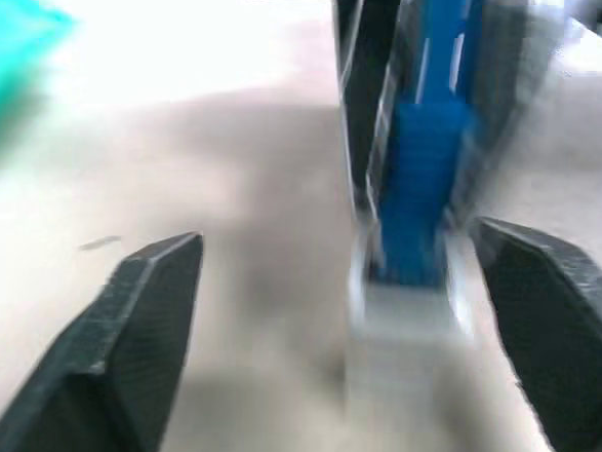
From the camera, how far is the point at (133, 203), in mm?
131 millimeters

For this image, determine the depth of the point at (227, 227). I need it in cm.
12.3 centimeters

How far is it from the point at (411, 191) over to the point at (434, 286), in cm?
2.6 centimeters

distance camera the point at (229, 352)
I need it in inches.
3.7 inches

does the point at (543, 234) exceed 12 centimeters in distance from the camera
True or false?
false

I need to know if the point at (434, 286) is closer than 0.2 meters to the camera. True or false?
true

